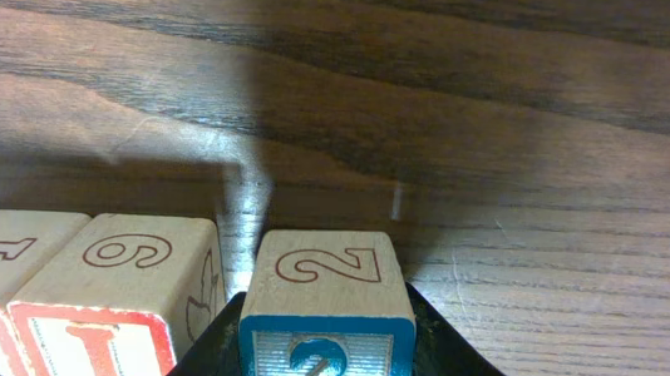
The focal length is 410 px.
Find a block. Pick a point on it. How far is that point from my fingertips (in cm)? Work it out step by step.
Where the fingertips would meet: at (312, 324), depth ≈ 9.5 cm
Block: at (326, 321), depth ≈ 7.1 cm
Forward = object depth − fingertip depth = 7.1 − 9.5 = -2.4 cm
Right of the fingertips ≈ 0.3 cm
Down from the fingertips ≈ -0.9 cm
Distance = √(forward² + right² + down²) = √((-2.4)² + 0.3² + (-0.9)²) = 2.6 cm
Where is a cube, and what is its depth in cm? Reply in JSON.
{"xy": [114, 308], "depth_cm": 7.0}
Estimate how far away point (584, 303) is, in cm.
9.8
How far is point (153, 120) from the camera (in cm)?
8.7
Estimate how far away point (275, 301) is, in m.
0.07
